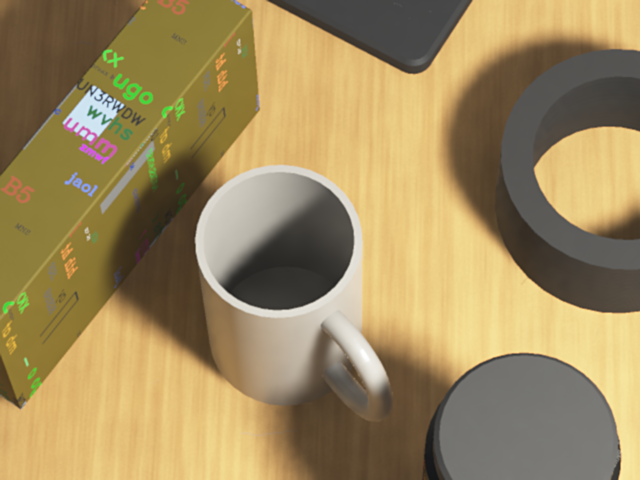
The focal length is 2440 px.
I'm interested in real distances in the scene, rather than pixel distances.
distance from pixel (x=120, y=273) to pixel (x=522, y=187) is roughly 176 mm
As far as I can tell, the mug seen at (x=288, y=265) is 1051 mm from the camera.
Pixel (x=206, y=137) is at a depth of 1043 mm.
Seen from the camera, pixel (x=599, y=92) lies at a depth of 1050 mm.
The camera is separated from pixel (x=501, y=370) by 909 mm.
